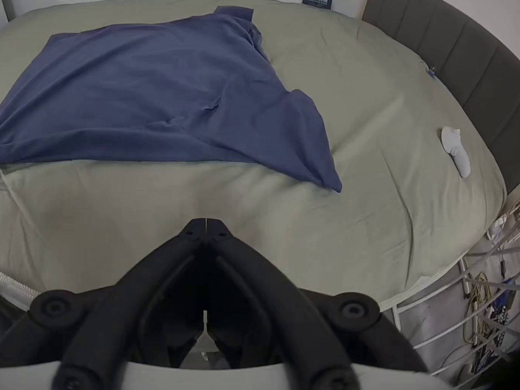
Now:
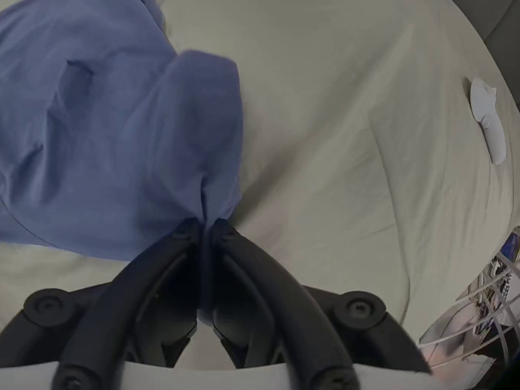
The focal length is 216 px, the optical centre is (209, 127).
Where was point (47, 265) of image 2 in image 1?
[214, 178]
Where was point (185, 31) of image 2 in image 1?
[286, 83]
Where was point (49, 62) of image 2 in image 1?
[206, 74]
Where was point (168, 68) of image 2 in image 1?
[287, 96]
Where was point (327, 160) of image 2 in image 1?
[355, 147]
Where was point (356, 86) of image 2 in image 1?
[367, 122]
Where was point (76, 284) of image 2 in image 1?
[239, 188]
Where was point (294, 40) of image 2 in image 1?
[337, 97]
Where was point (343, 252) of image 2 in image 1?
[369, 186]
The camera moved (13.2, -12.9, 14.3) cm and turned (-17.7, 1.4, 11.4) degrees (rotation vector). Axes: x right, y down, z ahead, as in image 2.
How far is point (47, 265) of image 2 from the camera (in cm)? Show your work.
Match in image 1: (214, 178)
Lens distortion: too large to triangulate
Estimated depth ≈ 11.5 cm
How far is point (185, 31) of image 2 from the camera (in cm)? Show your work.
Match in image 1: (286, 83)
Lens distortion: too large to triangulate
Estimated depth ≈ 20.3 cm
